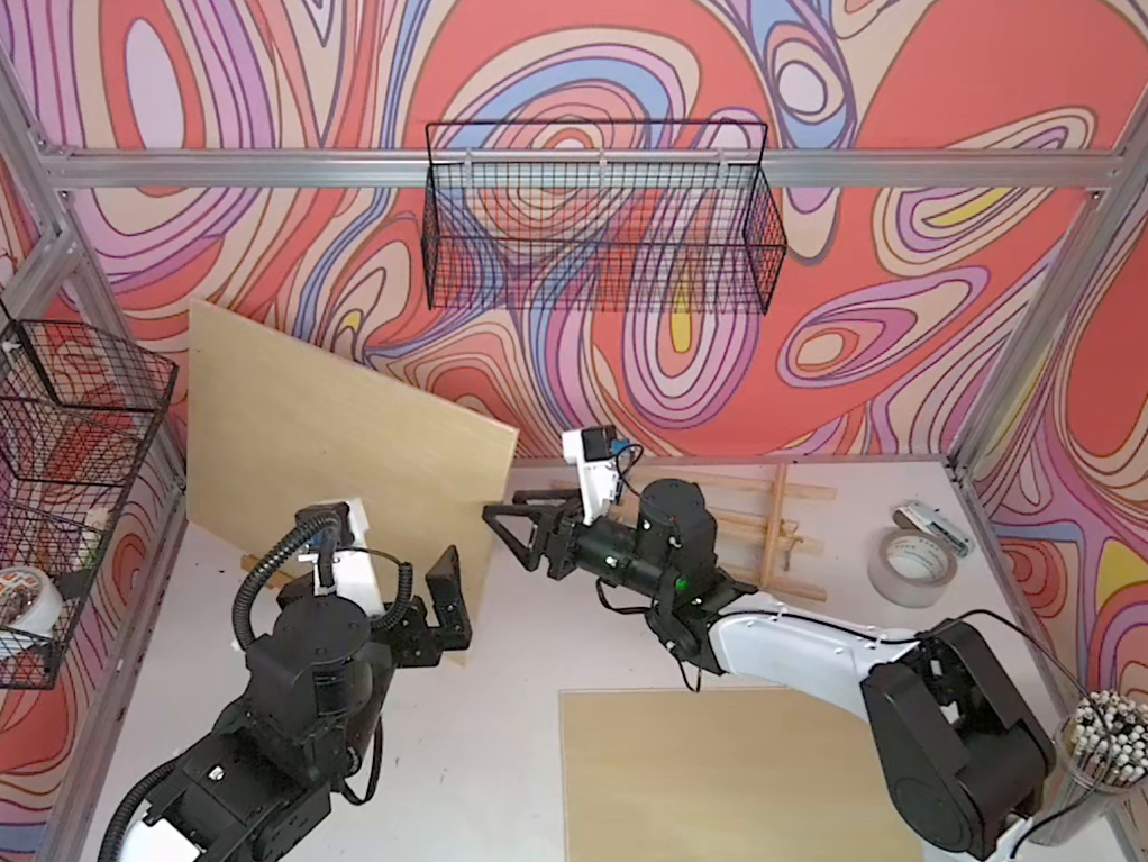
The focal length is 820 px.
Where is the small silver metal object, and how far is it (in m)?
(918, 516), 1.131 m
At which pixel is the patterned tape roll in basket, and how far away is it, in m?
(28, 600), 0.726 m
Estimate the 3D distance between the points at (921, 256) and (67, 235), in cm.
101.6
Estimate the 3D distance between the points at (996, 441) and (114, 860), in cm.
121.3
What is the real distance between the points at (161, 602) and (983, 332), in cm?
114.7
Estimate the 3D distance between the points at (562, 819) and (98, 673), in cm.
62.5
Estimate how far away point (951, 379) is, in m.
1.159
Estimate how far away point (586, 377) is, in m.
1.157
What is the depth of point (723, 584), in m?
0.758
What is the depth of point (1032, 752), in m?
0.536
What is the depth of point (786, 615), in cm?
65.7
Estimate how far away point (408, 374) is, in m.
1.152
